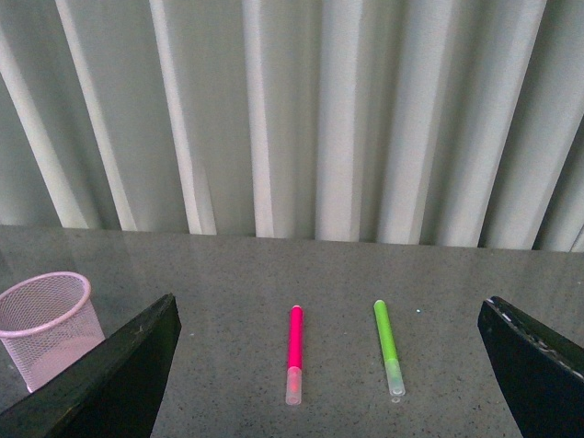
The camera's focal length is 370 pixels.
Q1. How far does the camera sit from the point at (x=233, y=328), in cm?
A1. Looks like 46.3 centimeters.

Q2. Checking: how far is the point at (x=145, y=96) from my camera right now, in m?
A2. 0.584 meters, roughly.

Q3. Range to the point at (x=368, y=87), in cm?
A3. Roughly 52.1 centimeters.

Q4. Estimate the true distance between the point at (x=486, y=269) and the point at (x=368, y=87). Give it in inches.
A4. I get 13.2 inches.

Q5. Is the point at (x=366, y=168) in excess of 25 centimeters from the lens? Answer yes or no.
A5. Yes

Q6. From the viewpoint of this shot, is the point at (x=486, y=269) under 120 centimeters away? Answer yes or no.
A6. Yes

